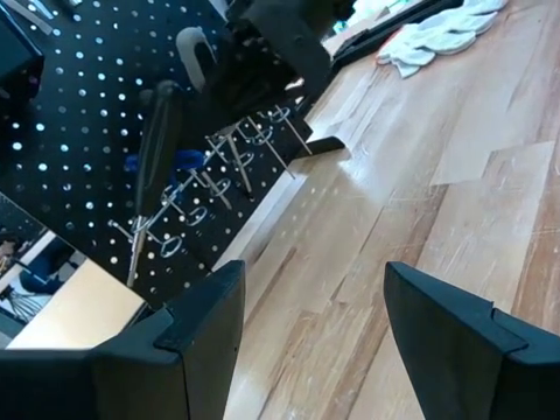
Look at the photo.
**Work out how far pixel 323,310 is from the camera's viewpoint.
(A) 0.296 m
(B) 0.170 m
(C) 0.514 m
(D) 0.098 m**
(A) 0.296 m

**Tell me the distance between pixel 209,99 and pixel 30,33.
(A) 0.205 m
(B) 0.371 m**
(A) 0.205 m

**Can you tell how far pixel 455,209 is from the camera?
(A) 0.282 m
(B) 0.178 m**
(A) 0.282 m

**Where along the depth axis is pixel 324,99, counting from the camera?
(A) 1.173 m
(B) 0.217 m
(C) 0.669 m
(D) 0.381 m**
(C) 0.669 m

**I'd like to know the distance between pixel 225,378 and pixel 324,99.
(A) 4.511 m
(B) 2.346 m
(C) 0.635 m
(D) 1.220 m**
(C) 0.635 m

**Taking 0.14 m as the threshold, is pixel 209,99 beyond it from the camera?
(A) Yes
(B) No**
(A) Yes

